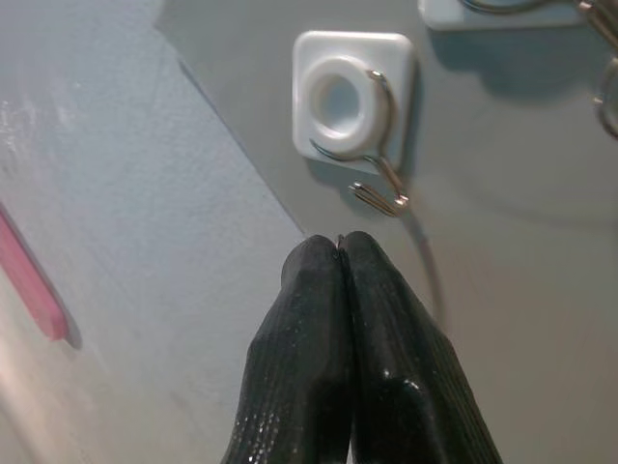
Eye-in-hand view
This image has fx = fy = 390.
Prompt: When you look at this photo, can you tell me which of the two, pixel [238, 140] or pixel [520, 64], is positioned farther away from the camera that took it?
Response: pixel [238, 140]

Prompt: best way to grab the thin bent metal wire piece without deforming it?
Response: Pinch it gently, don't pull hard.

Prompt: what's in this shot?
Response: A closed black gripper points at a white square wall mount with a metal wire hook, with part of a similar one at the top right and a pinkish-red bar at the left.

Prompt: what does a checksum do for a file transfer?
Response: It lets you detect whether the data was corrupted along the way.

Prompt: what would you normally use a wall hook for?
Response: Hanging light items.

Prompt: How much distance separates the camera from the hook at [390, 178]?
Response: around 12.6 centimeters

